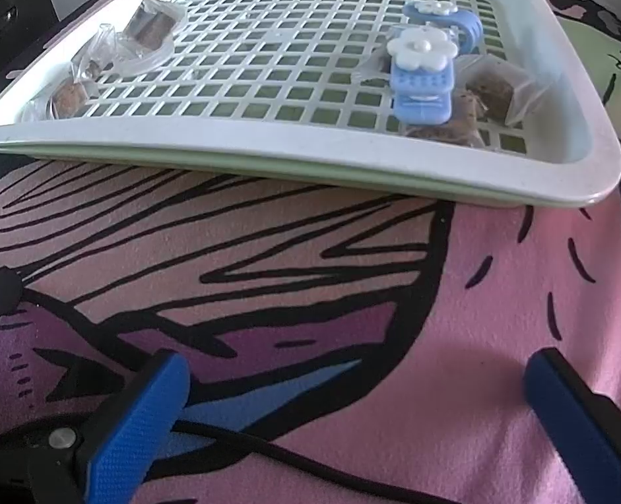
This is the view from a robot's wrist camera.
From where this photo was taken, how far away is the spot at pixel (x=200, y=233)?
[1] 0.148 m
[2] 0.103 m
1

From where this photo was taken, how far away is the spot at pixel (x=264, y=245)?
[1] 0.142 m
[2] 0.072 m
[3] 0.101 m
1

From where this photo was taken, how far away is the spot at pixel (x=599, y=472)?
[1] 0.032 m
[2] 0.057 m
2

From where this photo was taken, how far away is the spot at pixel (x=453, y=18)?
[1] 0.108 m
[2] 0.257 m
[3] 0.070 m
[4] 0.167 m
4

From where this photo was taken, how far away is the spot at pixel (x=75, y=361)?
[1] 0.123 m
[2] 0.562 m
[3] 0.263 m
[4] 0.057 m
1

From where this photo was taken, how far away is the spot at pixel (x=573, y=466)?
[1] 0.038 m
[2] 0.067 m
2

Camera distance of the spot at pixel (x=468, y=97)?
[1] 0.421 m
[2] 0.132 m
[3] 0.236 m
2

